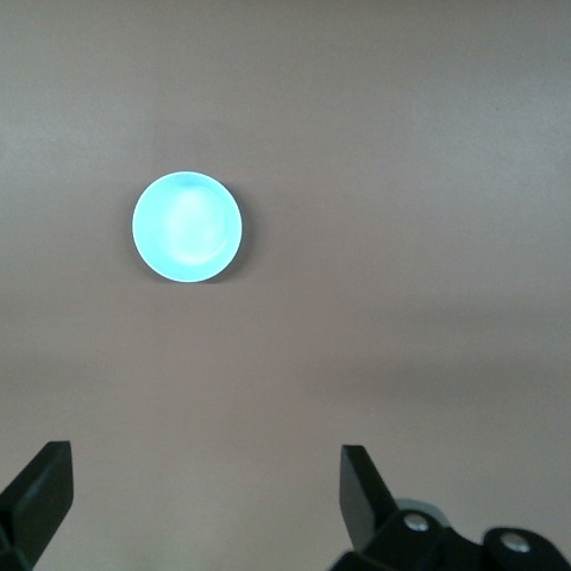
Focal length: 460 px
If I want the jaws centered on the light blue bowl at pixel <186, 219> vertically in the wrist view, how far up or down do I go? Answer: That's 9.5 centimeters up, gripper frame.
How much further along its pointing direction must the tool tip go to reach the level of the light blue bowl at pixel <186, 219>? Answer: Approximately 38.9 centimeters.
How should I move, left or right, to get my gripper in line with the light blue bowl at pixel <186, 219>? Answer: Left, judging by the image.
